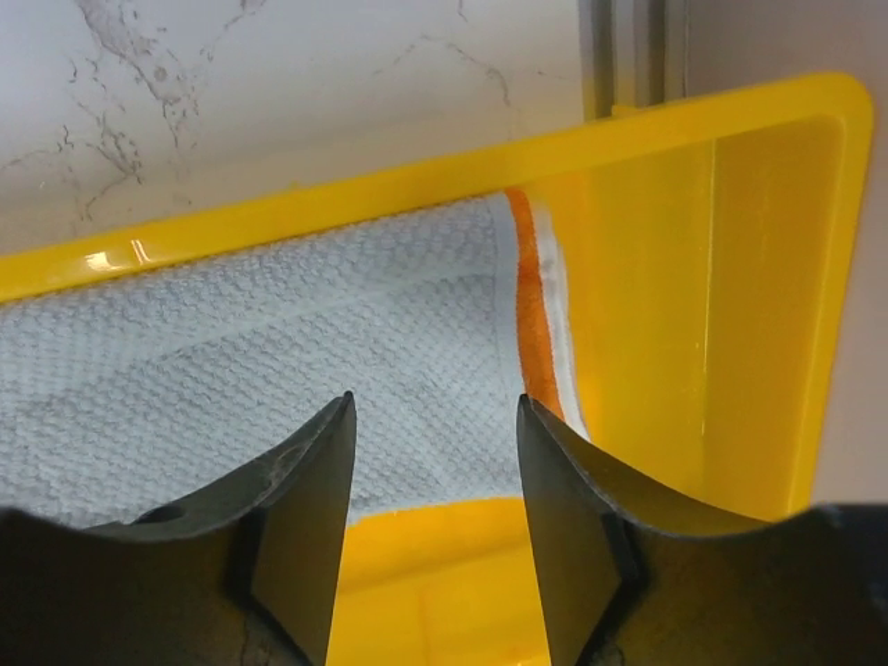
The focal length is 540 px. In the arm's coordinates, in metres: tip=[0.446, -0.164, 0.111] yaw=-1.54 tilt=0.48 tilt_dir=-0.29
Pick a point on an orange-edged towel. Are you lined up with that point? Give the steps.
Orange-edged towel: pixel (533, 312)
Going straight down, the gripper lands at: (421, 367)
Error right in the picture ≈ 0.043 m
Error up in the picture ≈ 0.009 m
Picture right, in the arm's axes = (cos(yaw), sin(yaw)) = (cos(-1.54), sin(-1.54)) = (0.031, -1.000)
Picture up, in the arm's axes = (-sin(yaw), cos(yaw)) = (1.000, 0.031)
Move = error right × picture right + error up × picture up = 0.043 × (0.031, -1.000) + 0.009 × (1.000, 0.031) = (0.010, -0.043) m
New position = tip + move = (0.446, -0.164) + (0.010, -0.043) = (0.456, -0.207) m
Length of the move = √(0.010² + (-0.043)²) = 0.044 m
Lined up (within 0.02 m)? 0.044 ≥ 0.02, so no
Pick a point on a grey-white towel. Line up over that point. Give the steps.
Grey-white towel: pixel (278, 369)
Going straight down, the gripper lands at: (421, 367)
Error right in the picture ≈ -0.044 m
Error up in the picture ≈ 0.002 m
Picture right, in the arm's axes = (cos(yaw), sin(yaw)) = (cos(-1.54), sin(-1.54)) = (0.031, -1.000)
Picture up, in the arm's axes = (-sin(yaw), cos(yaw)) = (1.000, 0.031)
Move = error right × picture right + error up × picture up = -0.044 × (0.031, -1.000) + 0.002 × (1.000, 0.031) = (0.001, 0.044) m
New position = tip + move = (0.446, -0.164) + (0.001, 0.044) = (0.447, -0.120) m
Length of the move = √(0.001² + 0.044²) = 0.044 m
Lined up before the move (within 0.02 m)? 0.044 ≥ 0.02, so no
